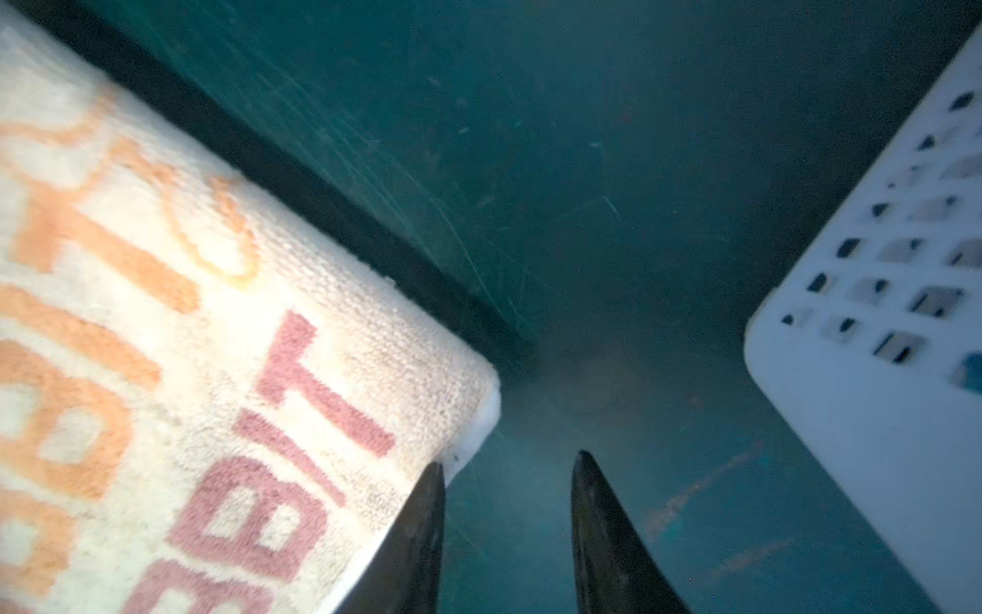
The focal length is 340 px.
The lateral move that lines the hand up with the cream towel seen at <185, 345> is 8 centimeters left.
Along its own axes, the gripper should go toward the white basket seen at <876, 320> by 9 centimeters right and 4 centimeters up.
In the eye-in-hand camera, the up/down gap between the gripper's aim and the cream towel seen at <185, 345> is 3 centimeters up.
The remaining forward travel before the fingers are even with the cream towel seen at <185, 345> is 1 centimeter.
